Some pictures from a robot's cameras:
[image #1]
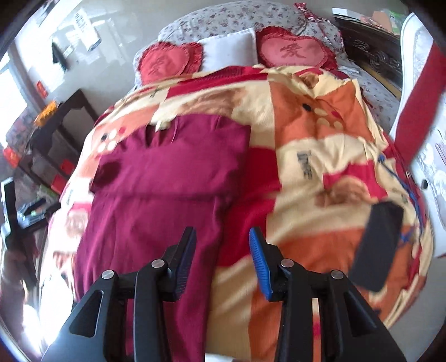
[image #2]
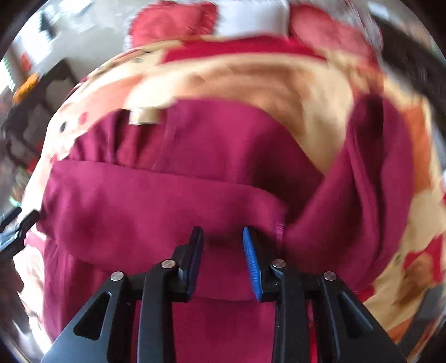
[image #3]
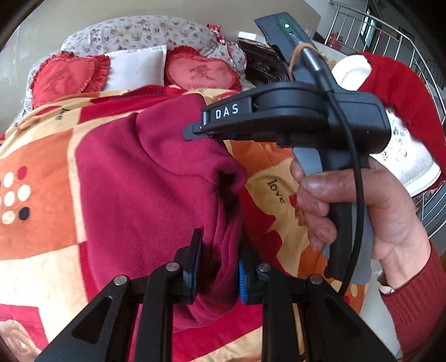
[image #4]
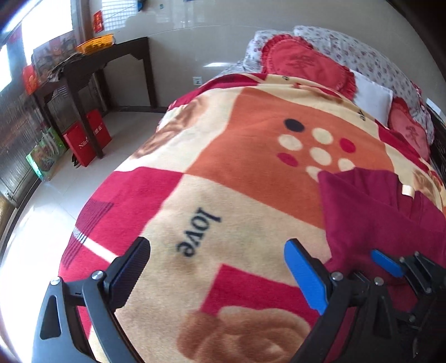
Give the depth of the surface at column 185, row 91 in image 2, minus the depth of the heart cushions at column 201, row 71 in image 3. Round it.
-52 centimeters
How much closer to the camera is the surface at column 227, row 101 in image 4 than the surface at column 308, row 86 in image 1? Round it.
12 centimeters
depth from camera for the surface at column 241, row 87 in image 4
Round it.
About 31 centimeters
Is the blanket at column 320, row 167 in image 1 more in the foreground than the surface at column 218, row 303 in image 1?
No
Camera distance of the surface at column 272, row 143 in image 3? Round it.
About 50 centimeters
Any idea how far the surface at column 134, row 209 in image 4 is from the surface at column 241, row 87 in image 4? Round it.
About 31 centimeters
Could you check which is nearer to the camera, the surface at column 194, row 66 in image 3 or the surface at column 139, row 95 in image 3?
The surface at column 139, row 95 in image 3
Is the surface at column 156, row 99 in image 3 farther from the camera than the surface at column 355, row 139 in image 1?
Yes
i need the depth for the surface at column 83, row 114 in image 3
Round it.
About 27 centimeters
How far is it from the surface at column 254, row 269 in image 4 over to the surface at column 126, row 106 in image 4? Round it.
About 213 centimeters
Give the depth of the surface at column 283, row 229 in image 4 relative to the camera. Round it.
About 18 centimeters
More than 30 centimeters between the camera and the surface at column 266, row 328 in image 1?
No
